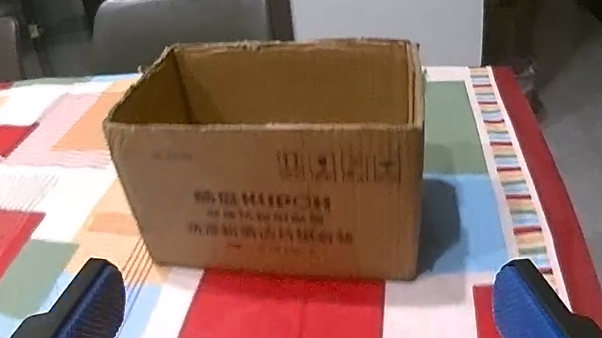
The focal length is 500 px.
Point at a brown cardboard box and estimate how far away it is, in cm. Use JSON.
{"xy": [254, 155], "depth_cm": 33.6}
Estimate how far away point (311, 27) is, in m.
1.557
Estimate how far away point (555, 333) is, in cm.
8.4
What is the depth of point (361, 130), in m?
0.312
